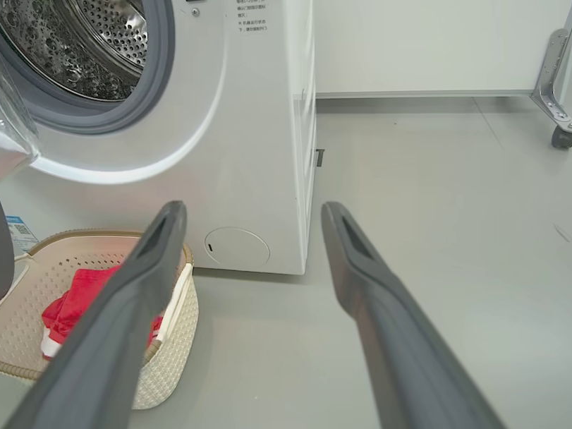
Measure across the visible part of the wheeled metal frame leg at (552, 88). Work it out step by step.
True size ≈ 25.2 cm
Edge pixels: (547, 46), (561, 148)
Size in the image = √((561 − 547)² + (148 − 46)²) = 103 px
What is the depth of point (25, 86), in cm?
50.6
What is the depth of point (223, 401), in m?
0.48
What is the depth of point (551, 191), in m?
0.71
